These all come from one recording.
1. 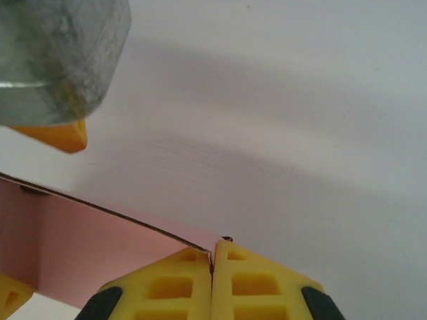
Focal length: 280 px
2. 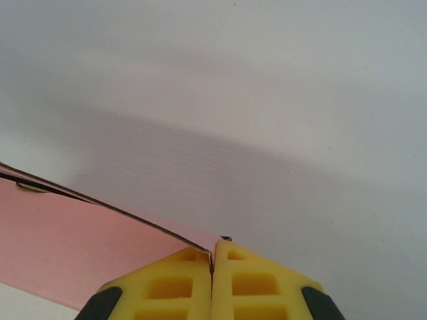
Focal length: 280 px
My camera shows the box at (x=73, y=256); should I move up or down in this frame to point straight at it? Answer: Down.
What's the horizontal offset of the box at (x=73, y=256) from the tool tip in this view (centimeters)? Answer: 6.0 cm to the left.
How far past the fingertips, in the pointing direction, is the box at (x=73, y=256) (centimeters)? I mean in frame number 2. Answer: 1.8 cm.
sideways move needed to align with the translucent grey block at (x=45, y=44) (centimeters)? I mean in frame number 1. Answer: 2.9 cm to the left.
